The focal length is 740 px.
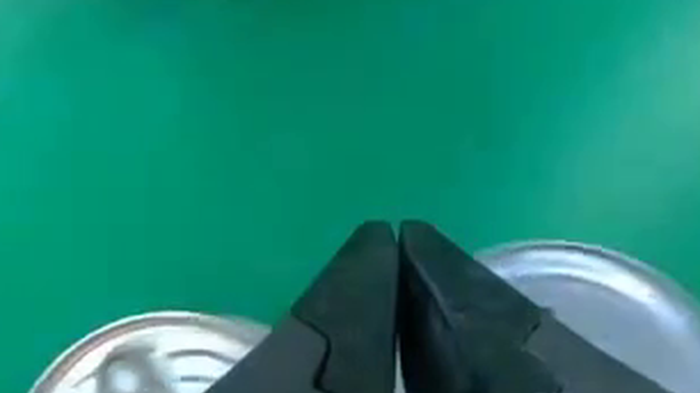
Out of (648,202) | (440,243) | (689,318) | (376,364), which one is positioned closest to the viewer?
(376,364)

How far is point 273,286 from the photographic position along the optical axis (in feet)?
0.739

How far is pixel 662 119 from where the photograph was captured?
0.213m

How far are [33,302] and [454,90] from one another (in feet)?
0.484

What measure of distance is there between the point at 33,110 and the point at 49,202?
0.031 metres

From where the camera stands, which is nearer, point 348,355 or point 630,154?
point 348,355

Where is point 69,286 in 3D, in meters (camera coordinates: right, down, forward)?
(-0.088, 0.028, 0.234)

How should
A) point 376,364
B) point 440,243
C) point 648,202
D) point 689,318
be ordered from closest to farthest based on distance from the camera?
point 376,364
point 440,243
point 689,318
point 648,202

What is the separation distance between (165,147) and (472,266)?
16.3 cm

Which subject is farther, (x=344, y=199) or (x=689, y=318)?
(x=344, y=199)

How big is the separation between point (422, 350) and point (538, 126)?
145 mm

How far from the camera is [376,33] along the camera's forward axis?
226mm

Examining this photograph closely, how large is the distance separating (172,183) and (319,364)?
175 millimetres

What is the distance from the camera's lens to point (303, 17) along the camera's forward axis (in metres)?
0.229

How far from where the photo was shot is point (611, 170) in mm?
214

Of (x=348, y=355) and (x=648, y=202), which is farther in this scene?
(x=648, y=202)

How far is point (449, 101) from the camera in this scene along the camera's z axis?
221mm

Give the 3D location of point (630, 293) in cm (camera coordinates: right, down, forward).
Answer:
(6.5, 2.2, 17.5)

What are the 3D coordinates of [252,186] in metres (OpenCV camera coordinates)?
(-0.030, -0.003, 0.228)

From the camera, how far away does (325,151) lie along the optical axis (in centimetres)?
22.5

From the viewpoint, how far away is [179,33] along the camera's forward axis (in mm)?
234

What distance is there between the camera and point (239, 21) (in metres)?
0.232

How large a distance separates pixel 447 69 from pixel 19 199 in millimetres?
143
